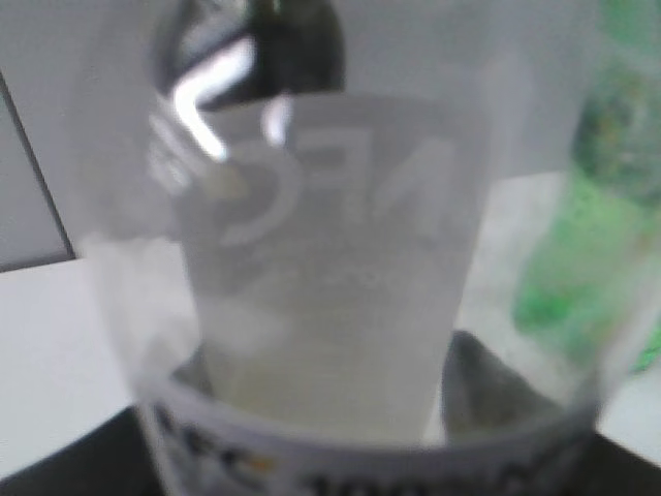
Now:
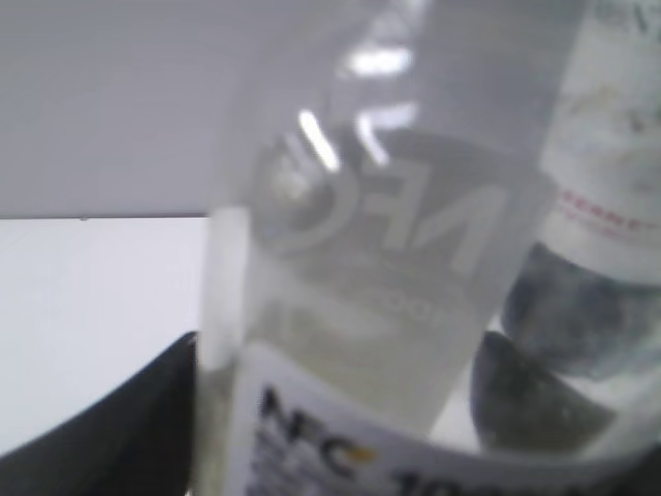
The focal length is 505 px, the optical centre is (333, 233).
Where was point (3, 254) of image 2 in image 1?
out of view
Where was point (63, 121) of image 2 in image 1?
out of view
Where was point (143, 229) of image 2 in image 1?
out of view
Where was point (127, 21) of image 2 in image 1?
out of view
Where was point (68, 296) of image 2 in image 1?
out of view
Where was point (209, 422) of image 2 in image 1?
on the gripper
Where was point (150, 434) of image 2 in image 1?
on the gripper
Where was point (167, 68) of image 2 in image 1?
out of view
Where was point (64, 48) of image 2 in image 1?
out of view
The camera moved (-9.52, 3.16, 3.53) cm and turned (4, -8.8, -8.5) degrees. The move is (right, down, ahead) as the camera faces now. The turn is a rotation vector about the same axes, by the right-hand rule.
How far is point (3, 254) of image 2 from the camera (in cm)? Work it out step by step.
Match in image 1: out of view, so can't triangulate
Depth ≈ 25.0 cm
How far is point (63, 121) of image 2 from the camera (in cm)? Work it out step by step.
Match in image 1: out of view, so can't triangulate
Depth ≈ 23.4 cm
